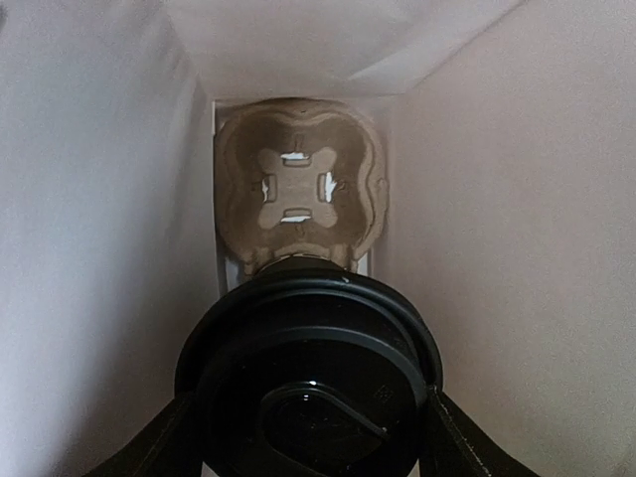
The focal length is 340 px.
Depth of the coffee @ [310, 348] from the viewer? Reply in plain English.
8.1 centimeters from the camera.
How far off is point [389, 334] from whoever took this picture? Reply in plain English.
8.4 centimeters or so.
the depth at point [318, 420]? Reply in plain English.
Depth: 8.2 centimeters.
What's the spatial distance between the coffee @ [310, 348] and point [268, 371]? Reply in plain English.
My estimate is 1.2 centimeters.
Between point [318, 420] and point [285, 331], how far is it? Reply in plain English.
They're about 2.8 centimeters apart.
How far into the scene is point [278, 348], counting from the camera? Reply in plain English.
Maybe 8.0 centimeters.
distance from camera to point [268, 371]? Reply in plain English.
It's 8.1 centimeters away.
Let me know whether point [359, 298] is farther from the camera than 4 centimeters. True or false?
True.
